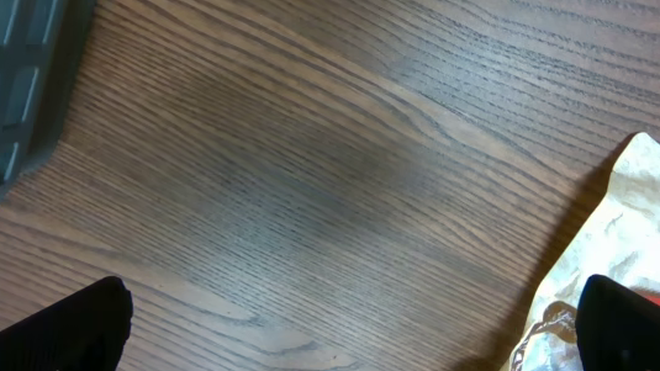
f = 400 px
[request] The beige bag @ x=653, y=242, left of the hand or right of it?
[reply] right
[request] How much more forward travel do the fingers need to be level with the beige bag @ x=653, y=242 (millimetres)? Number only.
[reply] 83
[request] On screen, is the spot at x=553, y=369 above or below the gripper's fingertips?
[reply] below
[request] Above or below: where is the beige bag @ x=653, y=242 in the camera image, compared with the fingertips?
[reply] above
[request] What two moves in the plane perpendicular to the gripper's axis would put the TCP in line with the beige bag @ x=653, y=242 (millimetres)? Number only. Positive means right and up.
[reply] (150, -48)
